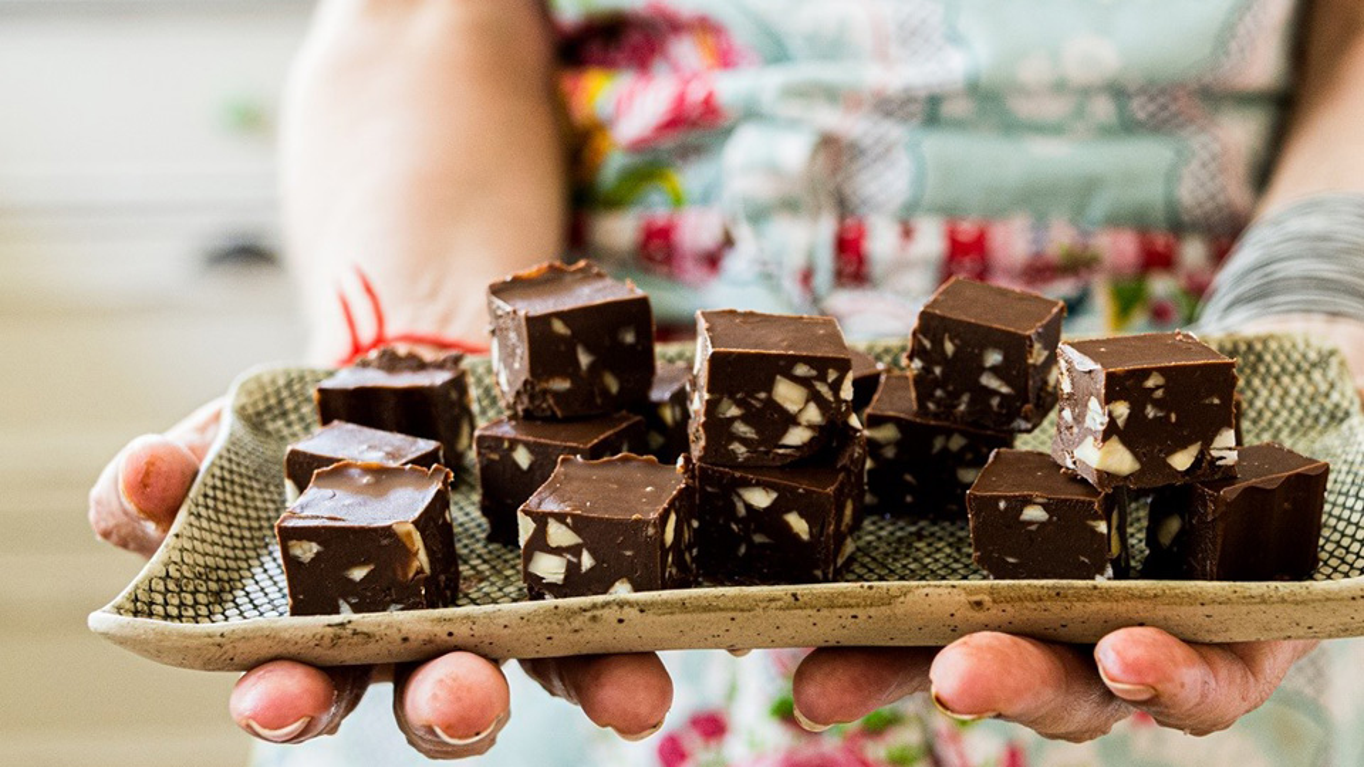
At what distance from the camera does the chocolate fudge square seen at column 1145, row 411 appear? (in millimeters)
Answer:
Roughly 375 mm
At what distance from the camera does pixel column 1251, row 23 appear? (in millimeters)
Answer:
Roughly 478 mm
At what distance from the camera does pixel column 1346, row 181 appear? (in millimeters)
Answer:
Roughly 492 mm
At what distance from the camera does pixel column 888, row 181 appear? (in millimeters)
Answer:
Roughly 491 mm
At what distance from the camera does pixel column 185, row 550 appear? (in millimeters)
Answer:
Roughly 380 mm
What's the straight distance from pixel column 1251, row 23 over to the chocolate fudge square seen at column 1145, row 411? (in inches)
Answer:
Roughly 5.7 in
